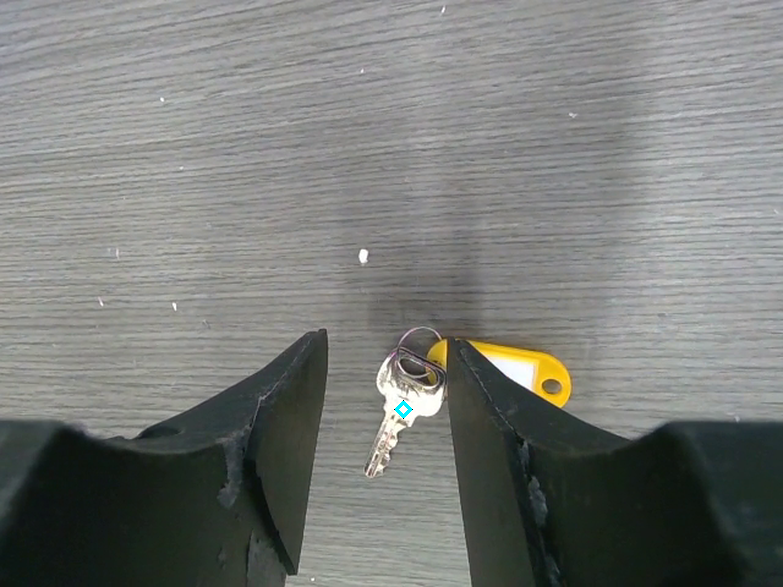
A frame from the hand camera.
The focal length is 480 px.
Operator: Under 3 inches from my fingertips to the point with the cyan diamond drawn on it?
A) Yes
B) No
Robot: A) Yes
